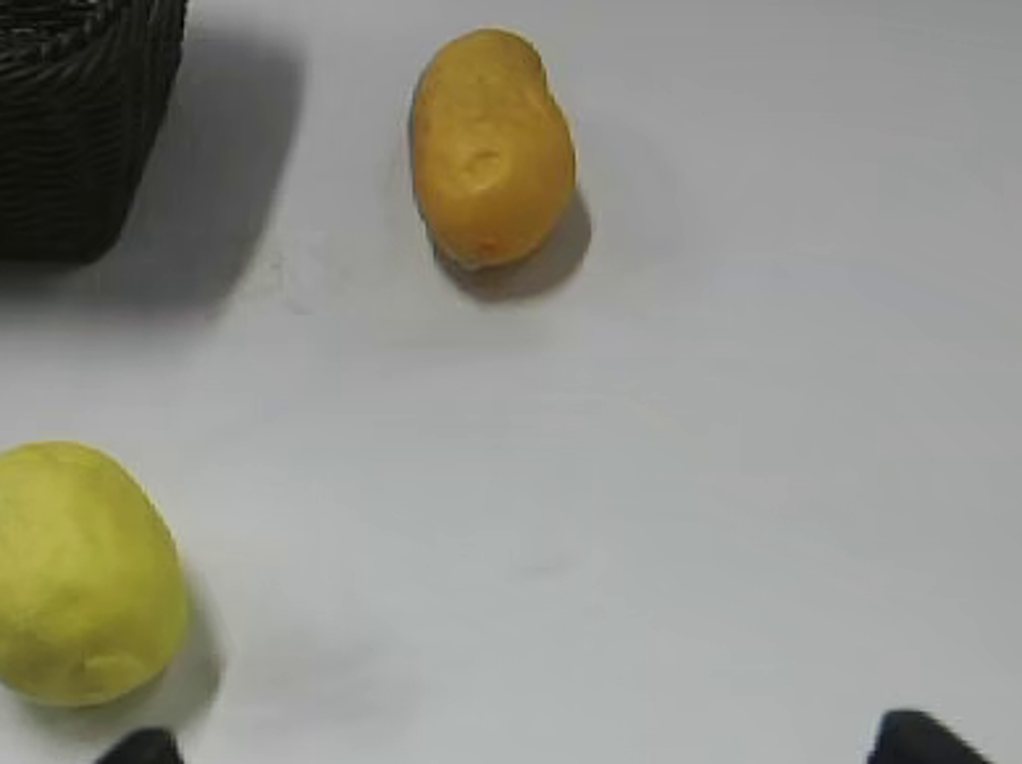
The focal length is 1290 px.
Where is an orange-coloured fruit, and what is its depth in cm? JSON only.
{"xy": [489, 148], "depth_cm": 45.2}
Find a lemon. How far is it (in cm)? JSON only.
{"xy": [61, 573], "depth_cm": 32.7}
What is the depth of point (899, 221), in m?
0.51
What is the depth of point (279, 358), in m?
0.45
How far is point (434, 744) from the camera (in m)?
0.37
